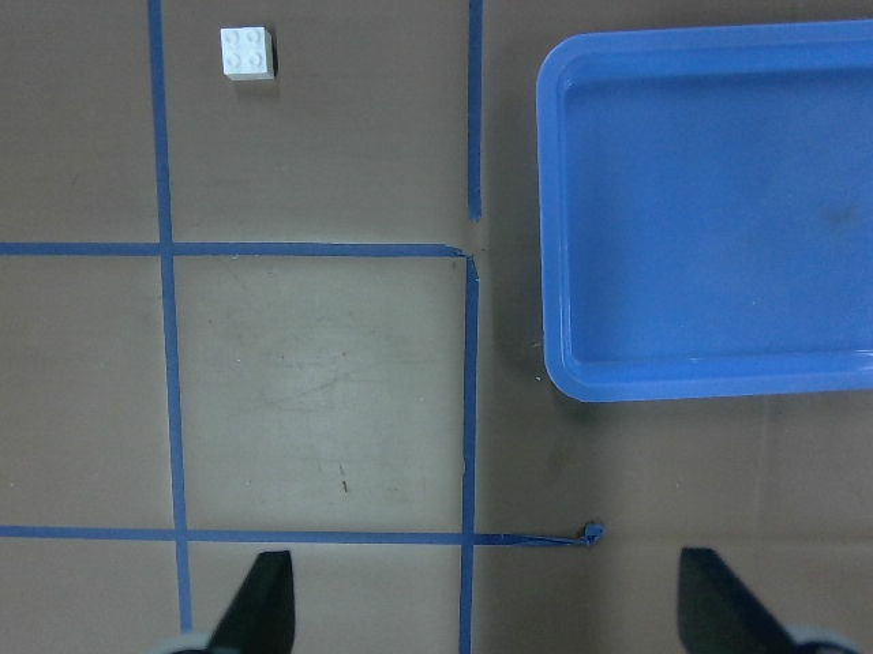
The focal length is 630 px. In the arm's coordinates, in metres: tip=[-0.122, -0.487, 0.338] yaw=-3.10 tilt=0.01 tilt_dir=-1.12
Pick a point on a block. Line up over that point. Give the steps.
Block: at (247, 47)
Where the gripper would land: (460, 356)
Offset right in the image ≈ -0.151 m
Offset up in the image ≈ 0.235 m
Image right, in the arm's axes = (cos(yaw), sin(yaw)) = (cos(-3.10), sin(-3.10)) = (-0.999, -0.042)
Image up, in the arm's axes = (-sin(yaw), cos(yaw)) = (0.042, -0.999)
Move = offset right · image right + offset up · image up = -0.151 · (-0.999, -0.042) + 0.235 · (0.042, -0.999) = (0.161, -0.228) m
Target = tip + move = (-0.122, -0.487) + (0.161, -0.228) = (0.039, -0.715) m
Distance to move = √(0.161² + (-0.228)²) = 0.279 m
Lined up before the move (within 0.02 m)? 0.279 ≥ 0.02, so no
